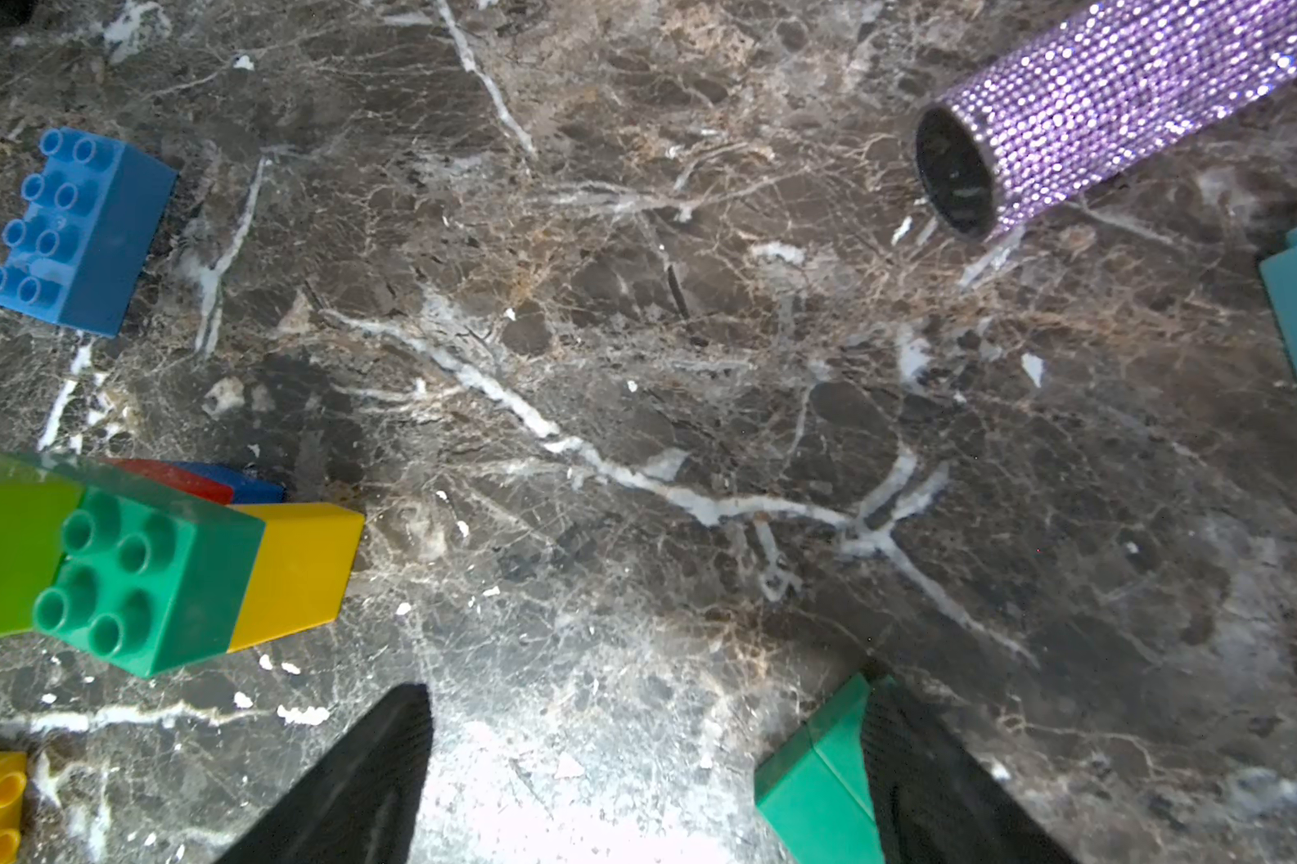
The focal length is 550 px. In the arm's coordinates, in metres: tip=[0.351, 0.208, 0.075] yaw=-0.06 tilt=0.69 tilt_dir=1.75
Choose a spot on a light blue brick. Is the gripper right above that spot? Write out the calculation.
Light blue brick: pixel (78, 240)
Going straight down, the gripper lands at: (684, 635)
Offset right in the picture ≈ -0.208 m
Offset up in the picture ≈ 0.117 m
Picture right, in the arm's axes = (cos(yaw), sin(yaw)) = (cos(-0.06), sin(-0.06)) = (0.998, -0.060)
Picture up, in the arm's axes = (-sin(yaw), cos(yaw)) = (0.060, 0.998)
Move = offset right × picture right + offset up × picture up = -0.208 × (0.998, -0.060) + 0.117 × (0.060, 0.998) = (-0.201, 0.129) m
New position = tip + move = (0.351, 0.208) + (-0.201, 0.129) = (0.150, 0.337) m
Length of the move = √((-0.201)² + 0.129²) = 0.239 m
Lined up (within 0.02 m)? 0.239 ≥ 0.02, so no
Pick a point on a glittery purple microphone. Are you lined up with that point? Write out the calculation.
Glittery purple microphone: pixel (1083, 123)
Going straight down, the gripper lands at: (684, 635)
Offset right in the picture ≈ 0.094 m
Offset up in the picture ≈ 0.113 m
Picture right, in the arm's axes = (cos(yaw), sin(yaw)) = (cos(-0.06), sin(-0.06)) = (0.998, -0.060)
Picture up, in the arm's axes = (-sin(yaw), cos(yaw)) = (0.060, 0.998)
Move = offset right × picture right + offset up × picture up = 0.094 × (0.998, -0.060) + 0.113 × (0.060, 0.998) = (0.101, 0.107) m
New position = tip + move = (0.351, 0.208) + (0.101, 0.107) = (0.452, 0.315) m
Length of the move = √(0.101² + 0.107²) = 0.147 m
Lined up (within 0.02 m)? 0.147 ≥ 0.02, so no
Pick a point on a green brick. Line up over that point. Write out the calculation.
Green brick: pixel (144, 597)
Going straight down, the gripper lands at: (684, 635)
Offset right in the picture ≈ -0.112 m
Offset up in the picture ≈ 0.013 m
Picture right, in the arm's axes = (cos(yaw), sin(yaw)) = (cos(-0.06), sin(-0.06)) = (0.998, -0.060)
Picture up, in the arm's axes = (-sin(yaw), cos(yaw)) = (0.060, 0.998)
Move = offset right × picture right + offset up × picture up = -0.112 × (0.998, -0.060) + 0.013 × (0.060, 0.998) = (-0.111, 0.020) m
New position = tip + move = (0.351, 0.208) + (-0.111, 0.020) = (0.240, 0.228) m
Length of the move = √((-0.111)² + 0.020²) = 0.113 m
Lined up already (within 0.02 m)? 0.113 ≥ 0.02, so no
